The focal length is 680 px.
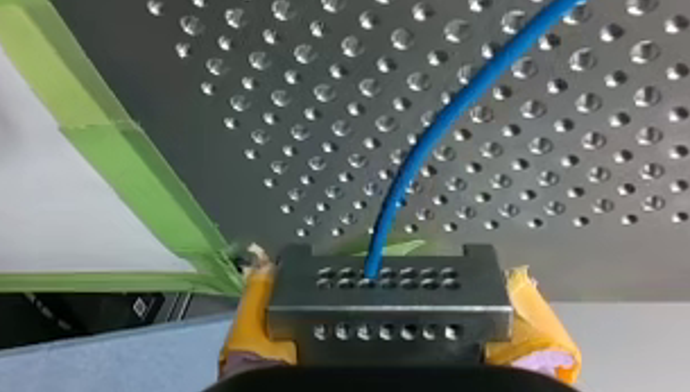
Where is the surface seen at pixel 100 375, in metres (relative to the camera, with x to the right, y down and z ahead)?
(-0.163, 0.120, 0.466)

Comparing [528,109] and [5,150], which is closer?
[528,109]

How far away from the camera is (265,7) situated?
25.1 centimetres

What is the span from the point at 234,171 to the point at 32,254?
199mm

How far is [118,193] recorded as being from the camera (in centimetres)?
36.8

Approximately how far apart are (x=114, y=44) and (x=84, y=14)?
0.01 m

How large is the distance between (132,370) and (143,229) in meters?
0.12

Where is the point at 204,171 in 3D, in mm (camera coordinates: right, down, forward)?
(-68, -12, 337)

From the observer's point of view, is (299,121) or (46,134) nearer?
(299,121)

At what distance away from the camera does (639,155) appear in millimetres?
265

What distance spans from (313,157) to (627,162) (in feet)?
0.44

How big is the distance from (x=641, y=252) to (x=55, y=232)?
1.085 feet

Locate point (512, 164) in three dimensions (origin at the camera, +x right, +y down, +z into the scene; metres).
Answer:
(0.071, -0.013, 0.285)

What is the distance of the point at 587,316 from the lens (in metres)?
0.38

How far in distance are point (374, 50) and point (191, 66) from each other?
79 millimetres

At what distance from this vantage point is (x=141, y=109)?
12.26 inches

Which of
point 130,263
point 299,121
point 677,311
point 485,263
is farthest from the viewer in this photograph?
point 130,263

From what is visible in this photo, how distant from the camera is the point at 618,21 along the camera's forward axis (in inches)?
8.74

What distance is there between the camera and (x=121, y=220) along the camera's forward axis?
1.289 feet

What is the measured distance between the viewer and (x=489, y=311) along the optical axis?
0.11 m

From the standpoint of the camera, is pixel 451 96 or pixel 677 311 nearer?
pixel 451 96

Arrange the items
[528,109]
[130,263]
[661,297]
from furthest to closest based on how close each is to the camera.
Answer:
[130,263] → [661,297] → [528,109]

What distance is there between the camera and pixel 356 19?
245 mm
